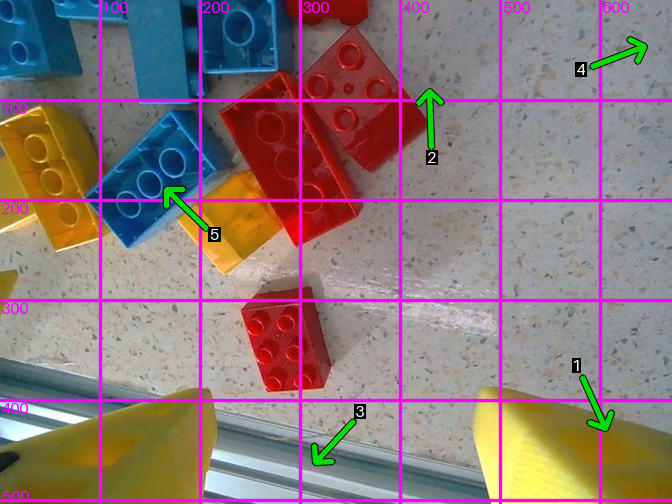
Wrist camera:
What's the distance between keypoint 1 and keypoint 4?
About 150 mm, straight-line.
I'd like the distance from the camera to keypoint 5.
185 mm or so.
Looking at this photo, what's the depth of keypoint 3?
252 mm from the camera.
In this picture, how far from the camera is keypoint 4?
Keypoint 4 sits about 151 mm away.
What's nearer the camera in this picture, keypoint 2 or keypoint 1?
Keypoint 1, I think.
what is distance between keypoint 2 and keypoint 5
My estimate is 122 mm.
